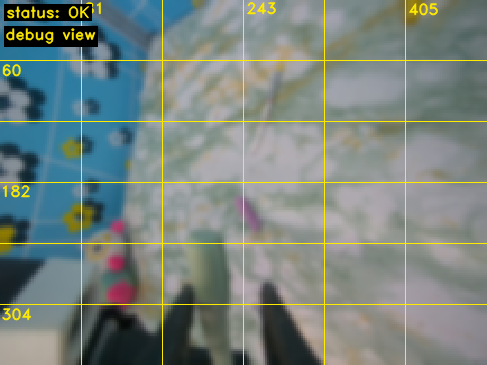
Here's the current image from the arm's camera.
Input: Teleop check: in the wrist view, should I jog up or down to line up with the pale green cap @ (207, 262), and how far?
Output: The pale green cap @ (207, 262) is 29 mm up.
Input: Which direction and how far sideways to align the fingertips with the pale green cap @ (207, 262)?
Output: Probably 6 mm to the left.
